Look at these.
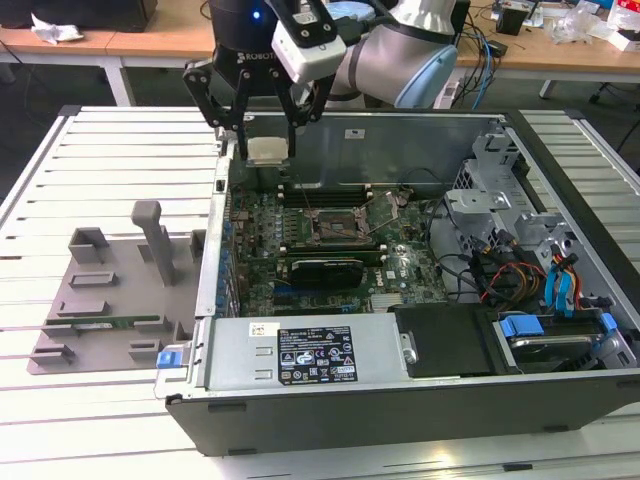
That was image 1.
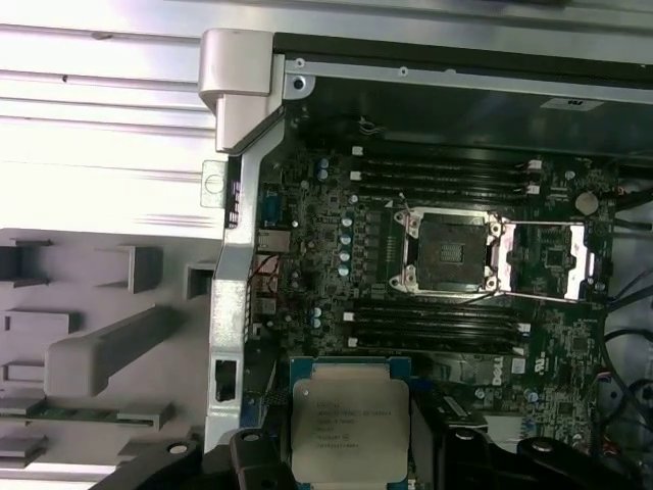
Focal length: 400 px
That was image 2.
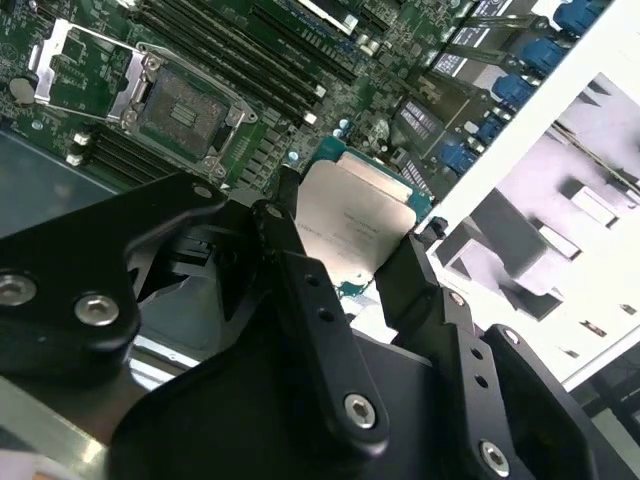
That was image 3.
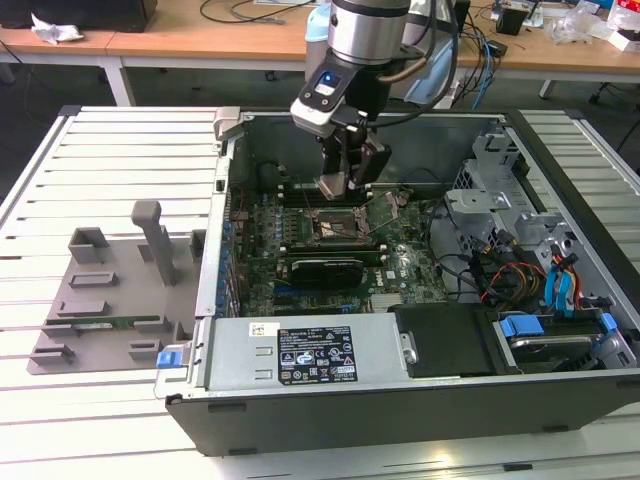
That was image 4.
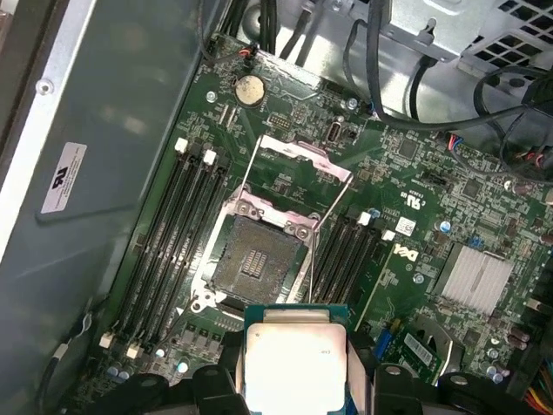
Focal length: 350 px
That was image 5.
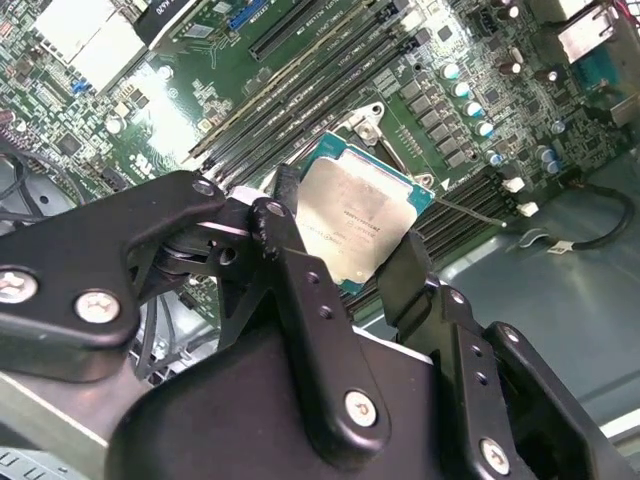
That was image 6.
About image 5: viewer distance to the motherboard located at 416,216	261 mm
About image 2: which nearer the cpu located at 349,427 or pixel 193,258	the cpu located at 349,427
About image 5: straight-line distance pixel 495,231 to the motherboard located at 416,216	65 mm
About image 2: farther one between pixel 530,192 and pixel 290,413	pixel 530,192
